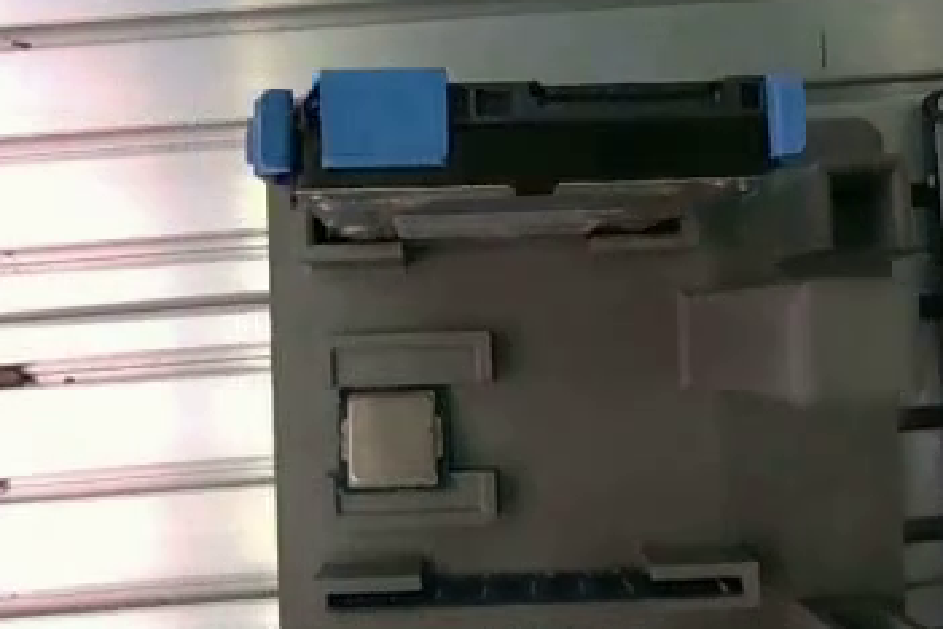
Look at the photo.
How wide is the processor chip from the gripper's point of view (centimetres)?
3.3
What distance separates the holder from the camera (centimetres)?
37.2
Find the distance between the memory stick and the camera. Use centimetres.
35.6
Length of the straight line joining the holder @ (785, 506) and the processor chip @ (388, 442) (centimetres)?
14.1
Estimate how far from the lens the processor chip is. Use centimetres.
35.9
